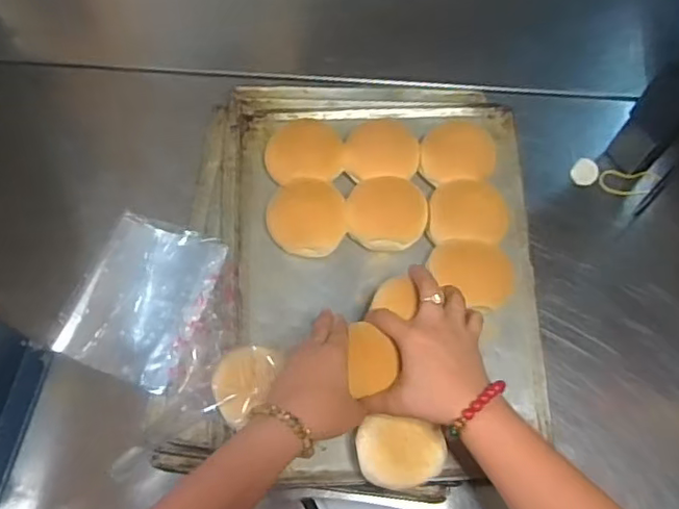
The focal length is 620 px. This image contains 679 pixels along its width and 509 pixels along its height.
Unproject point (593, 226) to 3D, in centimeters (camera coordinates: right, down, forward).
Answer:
(31.8, -2.9, 79.9)

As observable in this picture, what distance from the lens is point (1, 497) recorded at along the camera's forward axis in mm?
637

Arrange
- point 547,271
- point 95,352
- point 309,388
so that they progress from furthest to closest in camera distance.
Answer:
point 547,271 → point 95,352 → point 309,388

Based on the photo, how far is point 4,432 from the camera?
0.65 m

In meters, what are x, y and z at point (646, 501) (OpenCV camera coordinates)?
(0.329, 0.266, 0.637)

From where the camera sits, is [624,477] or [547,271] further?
[547,271]

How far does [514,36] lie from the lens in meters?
0.93

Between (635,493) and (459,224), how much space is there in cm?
35.1

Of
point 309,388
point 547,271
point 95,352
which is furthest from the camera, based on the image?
point 547,271

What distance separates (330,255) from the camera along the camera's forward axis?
0.71 metres

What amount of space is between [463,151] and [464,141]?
1.2 centimetres

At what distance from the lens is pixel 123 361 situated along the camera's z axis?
68.7 cm

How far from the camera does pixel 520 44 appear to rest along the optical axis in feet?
3.06

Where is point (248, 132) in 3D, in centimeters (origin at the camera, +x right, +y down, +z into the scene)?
(-11.2, -14.3, 79.0)

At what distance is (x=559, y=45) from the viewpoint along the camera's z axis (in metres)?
0.92

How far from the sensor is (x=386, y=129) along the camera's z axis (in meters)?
0.76

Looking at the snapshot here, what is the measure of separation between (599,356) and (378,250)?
0.29m

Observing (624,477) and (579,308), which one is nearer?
(624,477)

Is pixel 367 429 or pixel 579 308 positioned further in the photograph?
pixel 579 308

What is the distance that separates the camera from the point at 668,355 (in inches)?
28.09

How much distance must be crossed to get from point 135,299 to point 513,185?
1.522ft

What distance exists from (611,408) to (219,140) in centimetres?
56.8

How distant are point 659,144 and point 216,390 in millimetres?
583
